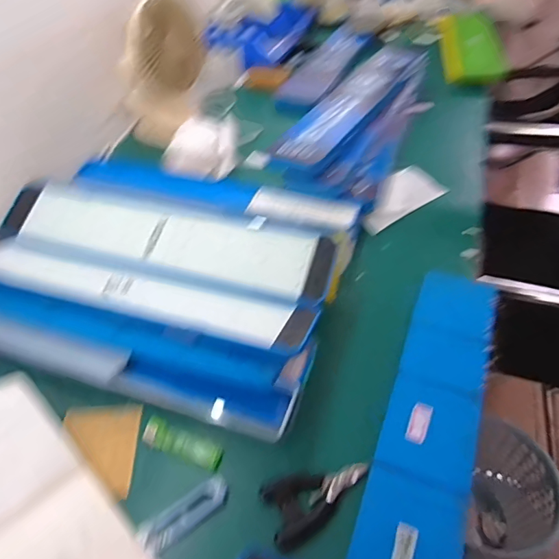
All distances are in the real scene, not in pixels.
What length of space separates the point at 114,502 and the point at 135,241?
1.059 feet

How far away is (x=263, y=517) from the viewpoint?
391 millimetres

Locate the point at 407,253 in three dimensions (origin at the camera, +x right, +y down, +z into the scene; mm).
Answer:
(172, -36, 621)

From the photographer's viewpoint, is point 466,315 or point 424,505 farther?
point 466,315

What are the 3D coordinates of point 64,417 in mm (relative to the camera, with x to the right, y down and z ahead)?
(-210, 134, 442)

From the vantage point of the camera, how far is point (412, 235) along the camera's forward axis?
643mm

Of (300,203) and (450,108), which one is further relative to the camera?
(450,108)

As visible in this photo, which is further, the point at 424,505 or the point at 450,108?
the point at 450,108

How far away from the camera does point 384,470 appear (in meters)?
0.411

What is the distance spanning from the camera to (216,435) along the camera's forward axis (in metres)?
0.434

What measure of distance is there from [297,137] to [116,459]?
0.505 m

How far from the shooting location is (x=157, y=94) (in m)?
0.737

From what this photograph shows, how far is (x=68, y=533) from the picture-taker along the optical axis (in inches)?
14.74

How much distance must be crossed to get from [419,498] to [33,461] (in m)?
0.340

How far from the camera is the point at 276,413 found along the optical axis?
431 millimetres

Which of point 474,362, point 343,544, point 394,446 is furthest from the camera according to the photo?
point 474,362

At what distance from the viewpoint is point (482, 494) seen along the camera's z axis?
43.15 inches

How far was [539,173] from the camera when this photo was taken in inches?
86.58

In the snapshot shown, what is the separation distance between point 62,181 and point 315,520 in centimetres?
56.9

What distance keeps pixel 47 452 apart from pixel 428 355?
0.386 metres

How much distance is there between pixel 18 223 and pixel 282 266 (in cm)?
36.3

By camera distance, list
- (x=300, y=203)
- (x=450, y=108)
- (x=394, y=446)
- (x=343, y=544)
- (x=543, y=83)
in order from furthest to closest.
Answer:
(x=543, y=83) → (x=450, y=108) → (x=300, y=203) → (x=394, y=446) → (x=343, y=544)

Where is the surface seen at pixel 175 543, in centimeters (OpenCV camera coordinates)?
(-8.6, 21.7, 37.8)
